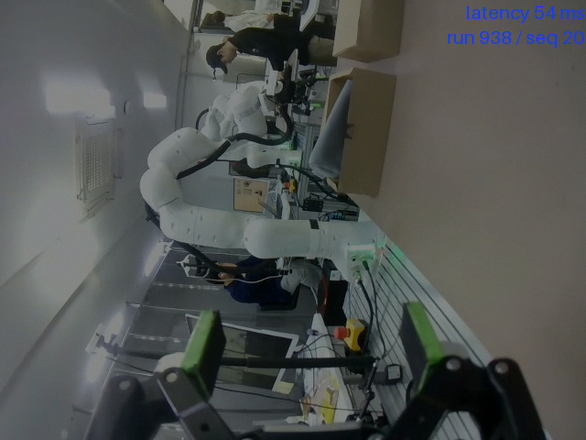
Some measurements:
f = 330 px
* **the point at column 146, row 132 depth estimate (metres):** 3.82
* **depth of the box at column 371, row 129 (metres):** 0.59
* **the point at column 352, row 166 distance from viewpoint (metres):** 0.61
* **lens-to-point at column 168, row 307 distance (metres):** 3.87
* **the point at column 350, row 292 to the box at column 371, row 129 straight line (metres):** 0.70
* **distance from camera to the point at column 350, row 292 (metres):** 1.15
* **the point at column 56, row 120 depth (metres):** 1.94
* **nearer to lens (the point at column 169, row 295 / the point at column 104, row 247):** point at column 104, row 247
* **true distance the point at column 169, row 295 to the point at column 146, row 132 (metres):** 2.15
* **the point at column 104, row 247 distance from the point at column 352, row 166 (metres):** 3.14
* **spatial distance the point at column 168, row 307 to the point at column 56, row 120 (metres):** 2.66
